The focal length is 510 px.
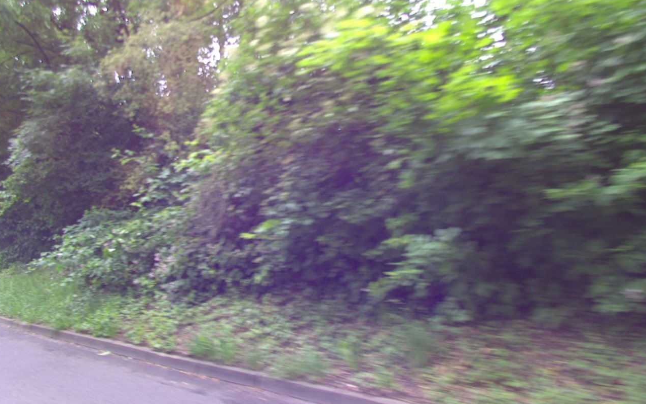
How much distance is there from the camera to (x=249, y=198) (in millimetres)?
7529

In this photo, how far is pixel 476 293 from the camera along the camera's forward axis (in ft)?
17.0

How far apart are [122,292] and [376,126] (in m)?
5.63

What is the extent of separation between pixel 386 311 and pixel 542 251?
1766 mm

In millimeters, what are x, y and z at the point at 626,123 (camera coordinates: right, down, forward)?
(2871, -714, 5173)

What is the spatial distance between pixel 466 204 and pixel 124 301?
6.10m

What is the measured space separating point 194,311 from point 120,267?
7.59ft

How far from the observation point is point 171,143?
455 inches

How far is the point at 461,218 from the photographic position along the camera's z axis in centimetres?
542

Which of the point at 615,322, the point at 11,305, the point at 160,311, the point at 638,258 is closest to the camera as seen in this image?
the point at 615,322

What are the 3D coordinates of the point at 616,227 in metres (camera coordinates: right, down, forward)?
(2.78, 0.25, 5.09)

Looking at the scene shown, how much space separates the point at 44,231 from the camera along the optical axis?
557 inches

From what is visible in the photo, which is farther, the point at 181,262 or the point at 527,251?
the point at 181,262

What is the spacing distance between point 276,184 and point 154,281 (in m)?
3.15

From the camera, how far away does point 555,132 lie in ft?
15.9

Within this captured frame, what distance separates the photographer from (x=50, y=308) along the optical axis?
919cm

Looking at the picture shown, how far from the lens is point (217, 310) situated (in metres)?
7.30

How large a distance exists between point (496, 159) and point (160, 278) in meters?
5.76

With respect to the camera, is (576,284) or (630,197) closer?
(630,197)

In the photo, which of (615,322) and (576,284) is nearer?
(615,322)

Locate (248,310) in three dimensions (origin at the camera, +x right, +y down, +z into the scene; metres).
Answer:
(-1.07, 1.50, 7.05)

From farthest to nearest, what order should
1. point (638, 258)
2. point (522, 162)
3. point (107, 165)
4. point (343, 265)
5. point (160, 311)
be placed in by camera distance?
point (107, 165) → point (160, 311) → point (343, 265) → point (522, 162) → point (638, 258)

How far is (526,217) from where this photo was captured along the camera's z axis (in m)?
5.36
